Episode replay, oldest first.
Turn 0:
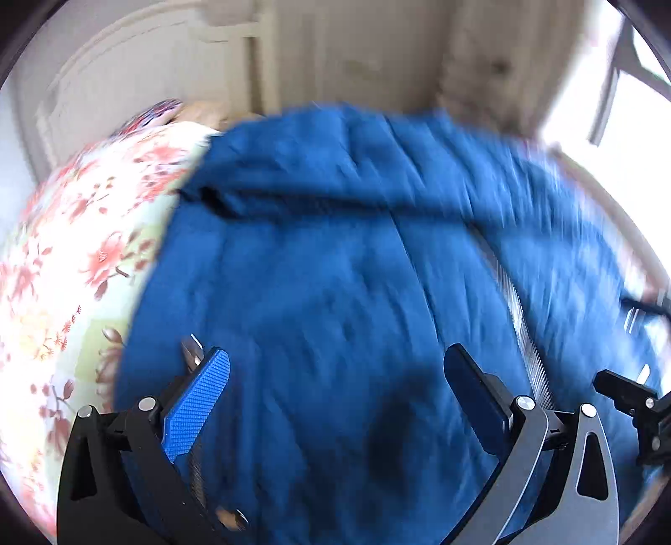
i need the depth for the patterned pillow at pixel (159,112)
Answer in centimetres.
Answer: About 60 cm.
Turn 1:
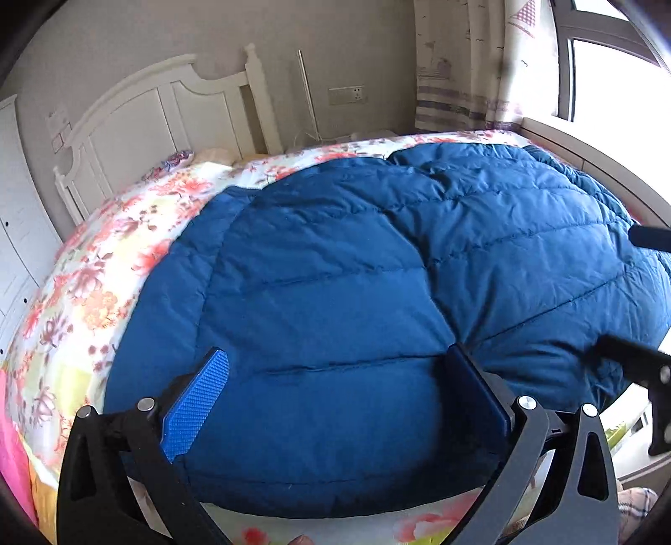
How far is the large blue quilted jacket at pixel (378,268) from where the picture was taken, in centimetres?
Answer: It's roughly 14 cm from the lens.
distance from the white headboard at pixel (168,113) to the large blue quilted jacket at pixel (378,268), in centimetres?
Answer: About 133 cm.
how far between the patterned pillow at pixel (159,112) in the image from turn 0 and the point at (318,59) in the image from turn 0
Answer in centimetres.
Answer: Close to 65 cm.
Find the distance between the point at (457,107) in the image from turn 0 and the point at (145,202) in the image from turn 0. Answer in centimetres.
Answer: Roughly 92 cm.
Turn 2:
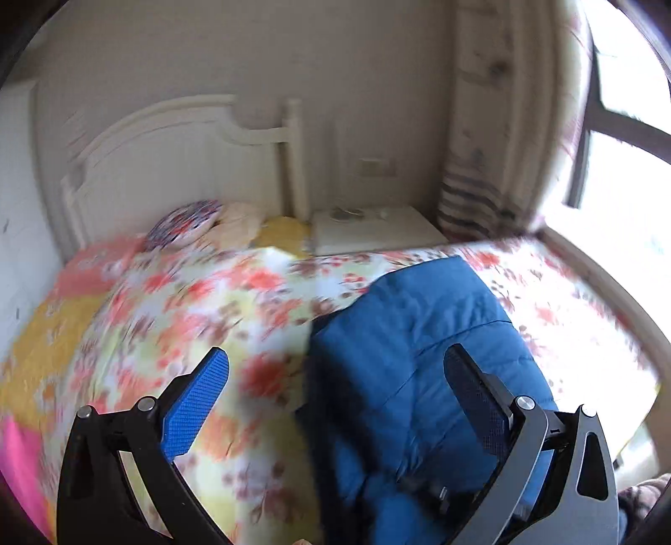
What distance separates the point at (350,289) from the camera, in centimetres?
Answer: That's 49 cm.
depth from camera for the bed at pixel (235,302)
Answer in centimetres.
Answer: Close to 42 cm.
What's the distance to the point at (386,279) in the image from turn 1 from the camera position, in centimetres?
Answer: Its depth is about 13 cm.
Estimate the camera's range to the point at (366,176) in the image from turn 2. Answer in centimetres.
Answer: Depth: 116 cm.
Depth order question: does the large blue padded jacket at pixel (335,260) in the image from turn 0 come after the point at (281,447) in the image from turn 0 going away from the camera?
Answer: yes
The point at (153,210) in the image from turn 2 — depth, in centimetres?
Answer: Roughly 105 cm.
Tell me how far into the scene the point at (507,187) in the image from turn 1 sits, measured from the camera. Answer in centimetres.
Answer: It's about 16 cm away.
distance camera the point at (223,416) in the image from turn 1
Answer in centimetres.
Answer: The point at (223,416) in the image from turn 1 sits about 9 cm away.
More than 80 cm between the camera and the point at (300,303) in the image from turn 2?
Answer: no
